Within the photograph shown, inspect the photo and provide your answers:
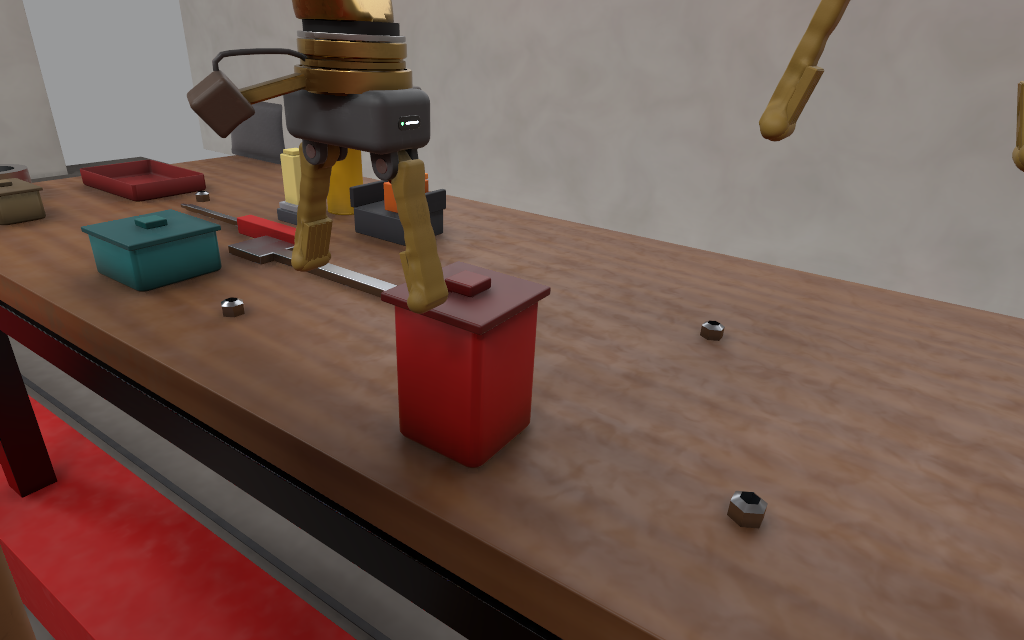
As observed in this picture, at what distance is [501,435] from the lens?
0.52 metres

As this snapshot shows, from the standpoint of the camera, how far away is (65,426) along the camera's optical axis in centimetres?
158.1

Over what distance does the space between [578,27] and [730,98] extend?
41.41 inches

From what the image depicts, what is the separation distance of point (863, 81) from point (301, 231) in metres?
3.43

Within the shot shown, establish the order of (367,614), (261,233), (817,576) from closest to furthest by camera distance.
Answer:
(817,576) < (261,233) < (367,614)

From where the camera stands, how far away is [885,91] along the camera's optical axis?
301.4 centimetres

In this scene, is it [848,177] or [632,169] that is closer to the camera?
[848,177]

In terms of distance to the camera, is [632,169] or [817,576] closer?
[817,576]

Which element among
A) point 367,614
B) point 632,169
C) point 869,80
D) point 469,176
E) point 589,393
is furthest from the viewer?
point 469,176

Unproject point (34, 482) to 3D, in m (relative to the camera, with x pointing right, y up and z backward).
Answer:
(-1.060, -0.361, -1.353)

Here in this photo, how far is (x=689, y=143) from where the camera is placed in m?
3.63

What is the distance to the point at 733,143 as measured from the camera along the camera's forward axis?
348.9cm

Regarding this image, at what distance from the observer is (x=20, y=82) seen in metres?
4.74

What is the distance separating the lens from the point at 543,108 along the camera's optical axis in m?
4.08

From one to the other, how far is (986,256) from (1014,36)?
1.00 meters

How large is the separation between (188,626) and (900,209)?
348.1 centimetres

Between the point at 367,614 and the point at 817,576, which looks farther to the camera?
the point at 367,614

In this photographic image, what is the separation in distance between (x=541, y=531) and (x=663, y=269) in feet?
2.02

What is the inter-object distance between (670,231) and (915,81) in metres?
1.45

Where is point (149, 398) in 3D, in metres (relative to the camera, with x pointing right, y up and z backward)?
(-0.463, -0.100, -0.779)

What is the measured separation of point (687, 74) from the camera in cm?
350.5

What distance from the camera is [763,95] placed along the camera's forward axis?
3322 millimetres

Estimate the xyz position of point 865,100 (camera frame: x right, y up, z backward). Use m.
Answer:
(1.781, 1.106, -3.072)
